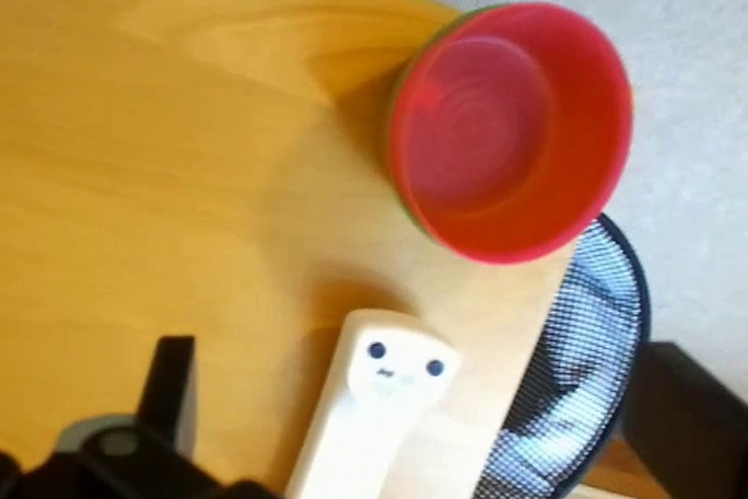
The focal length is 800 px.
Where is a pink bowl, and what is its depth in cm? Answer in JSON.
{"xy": [509, 134], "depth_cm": 41.3}
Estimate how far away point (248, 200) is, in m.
0.411
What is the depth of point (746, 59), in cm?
126.0
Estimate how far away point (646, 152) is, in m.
1.275
